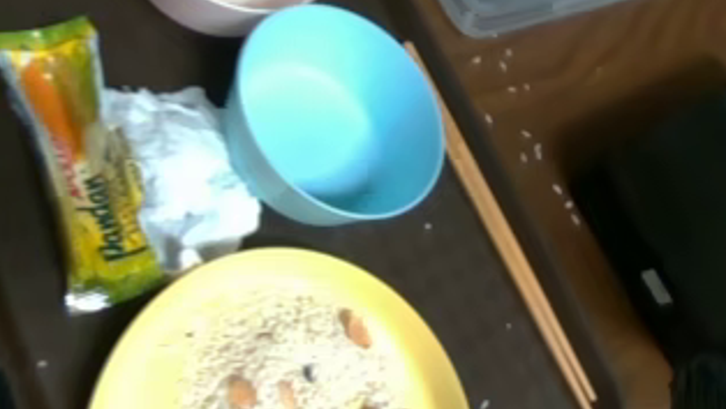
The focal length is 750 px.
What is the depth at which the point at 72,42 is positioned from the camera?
34.2cm

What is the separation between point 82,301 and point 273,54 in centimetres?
15.5

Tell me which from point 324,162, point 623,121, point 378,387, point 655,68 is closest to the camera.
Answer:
point 378,387

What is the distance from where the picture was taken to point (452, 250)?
438mm

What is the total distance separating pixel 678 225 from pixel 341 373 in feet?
1.007

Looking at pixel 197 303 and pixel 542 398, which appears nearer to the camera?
pixel 197 303

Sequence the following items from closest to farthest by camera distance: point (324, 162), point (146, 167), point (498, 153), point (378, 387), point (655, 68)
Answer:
point (146, 167)
point (378, 387)
point (324, 162)
point (498, 153)
point (655, 68)

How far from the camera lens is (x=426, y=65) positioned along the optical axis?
0.479 metres

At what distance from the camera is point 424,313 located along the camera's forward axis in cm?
41.2

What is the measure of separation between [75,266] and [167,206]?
49 mm

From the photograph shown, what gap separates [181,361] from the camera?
33.5cm

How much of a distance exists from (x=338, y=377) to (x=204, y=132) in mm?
134

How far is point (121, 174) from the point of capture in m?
0.332

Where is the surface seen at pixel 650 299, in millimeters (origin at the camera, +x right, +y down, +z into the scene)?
(182, 59, 489)

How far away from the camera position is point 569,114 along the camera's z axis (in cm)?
53.8

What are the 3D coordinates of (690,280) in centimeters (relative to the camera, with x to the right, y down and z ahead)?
(22.6, 5.2, 53.3)

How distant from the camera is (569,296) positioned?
1.505 ft

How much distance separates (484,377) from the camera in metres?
0.417

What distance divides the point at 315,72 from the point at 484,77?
0.146 metres

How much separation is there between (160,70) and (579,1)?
35.5 cm

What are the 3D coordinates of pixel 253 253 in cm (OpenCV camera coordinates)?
(-5.1, 2.2, 35.1)

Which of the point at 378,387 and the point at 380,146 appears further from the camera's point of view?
the point at 380,146
